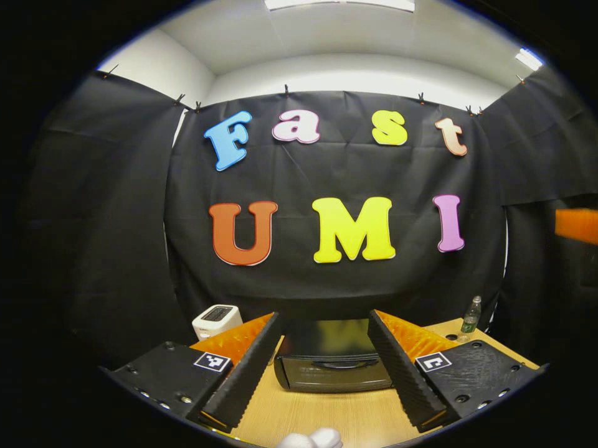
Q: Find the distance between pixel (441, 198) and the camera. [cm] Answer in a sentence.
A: Pixel (441, 198) has a depth from the camera of 67.3 centimetres.
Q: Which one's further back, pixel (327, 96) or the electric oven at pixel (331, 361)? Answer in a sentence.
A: Seen from the camera, of pixel (327, 96) and the electric oven at pixel (331, 361) the further one is pixel (327, 96).
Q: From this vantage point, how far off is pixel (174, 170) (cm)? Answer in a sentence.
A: From the viewpoint of this photo, pixel (174, 170) is 77.7 centimetres away.
